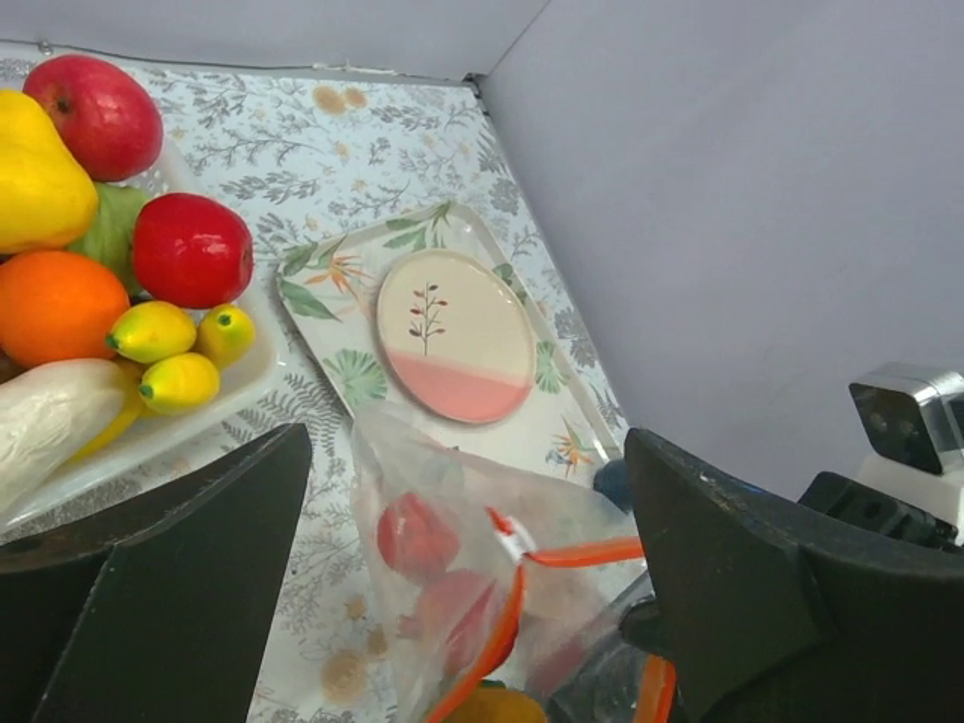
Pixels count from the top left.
1. If the gripper wants to steer clear of the yellow fruit at (48, 195), which way should it move laterally?
Right
2. which way do i move the gripper sideways to line up with the orange at (62, 300)?
Left
3. Would the fingertips stop short of the orange at (62, 300) with the gripper advancing 10 centimeters? Return a boolean.
True
